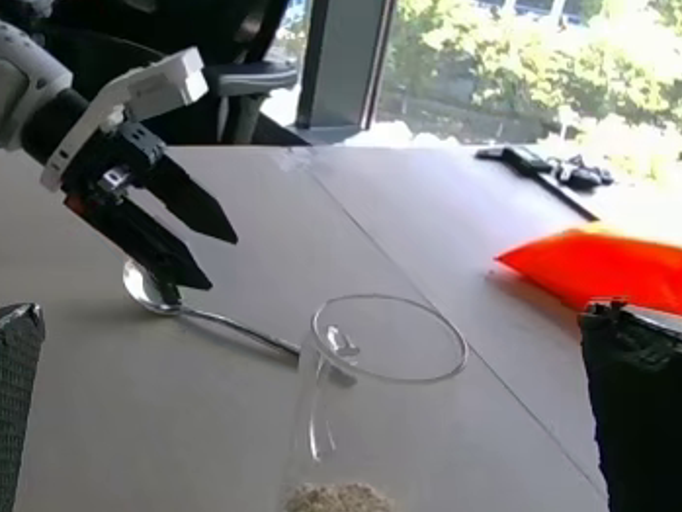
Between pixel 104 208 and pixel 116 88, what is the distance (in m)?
0.068

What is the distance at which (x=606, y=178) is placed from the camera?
2.950 ft

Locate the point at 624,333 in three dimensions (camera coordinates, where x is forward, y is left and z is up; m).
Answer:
(0.095, -0.033, -0.009)

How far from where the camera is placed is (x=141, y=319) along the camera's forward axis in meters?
0.501

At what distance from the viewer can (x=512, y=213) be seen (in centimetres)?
80.3

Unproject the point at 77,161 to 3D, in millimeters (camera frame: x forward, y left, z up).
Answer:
(419, 147, 53)

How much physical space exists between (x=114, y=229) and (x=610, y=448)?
0.382 meters

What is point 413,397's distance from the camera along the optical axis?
0.313 metres

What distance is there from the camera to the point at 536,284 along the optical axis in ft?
2.157

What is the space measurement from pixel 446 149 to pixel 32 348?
856 mm

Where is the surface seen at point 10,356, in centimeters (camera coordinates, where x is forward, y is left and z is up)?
(8.7, 3.9, -1.2)

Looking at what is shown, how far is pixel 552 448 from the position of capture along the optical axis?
0.468 meters

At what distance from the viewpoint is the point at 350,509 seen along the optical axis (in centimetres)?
34.7

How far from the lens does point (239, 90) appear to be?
3.583 ft

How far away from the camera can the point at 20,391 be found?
8.9 centimetres

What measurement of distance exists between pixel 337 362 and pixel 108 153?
0.197m

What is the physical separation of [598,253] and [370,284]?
17.8cm
